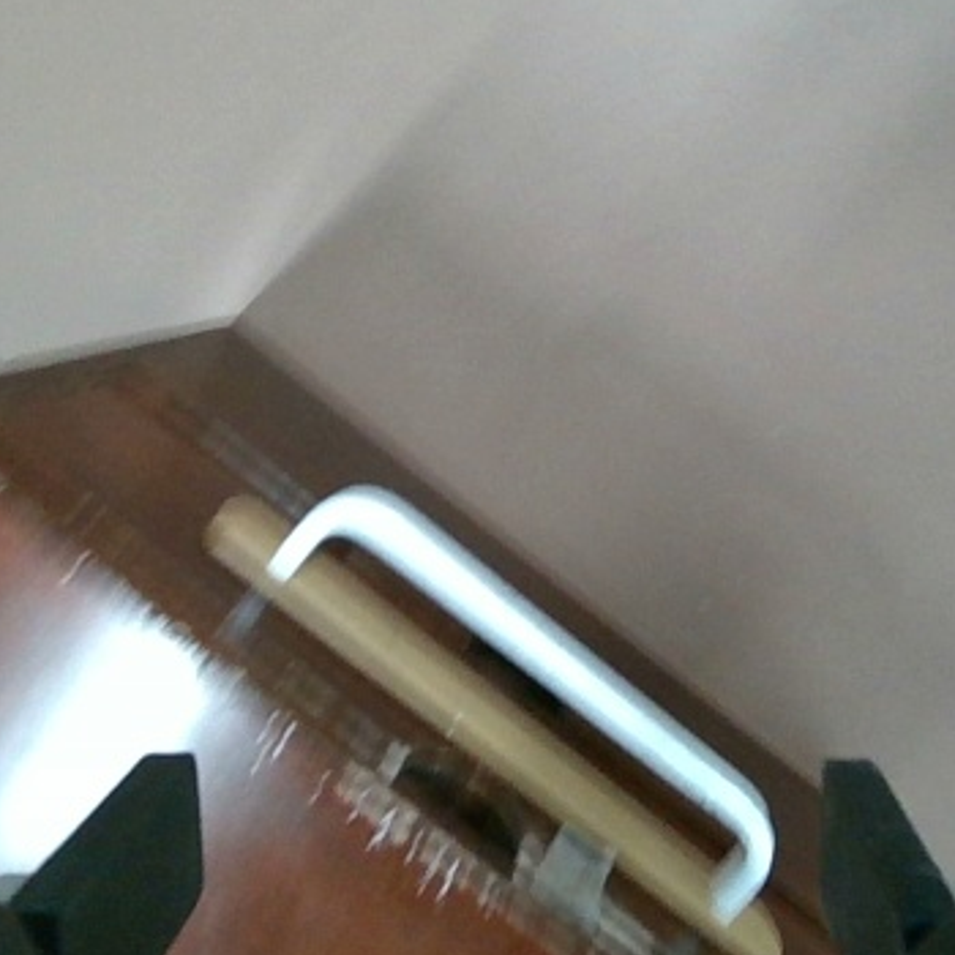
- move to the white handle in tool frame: 1.9 inches to the left, 1.0 inches up, 4.9 inches forward
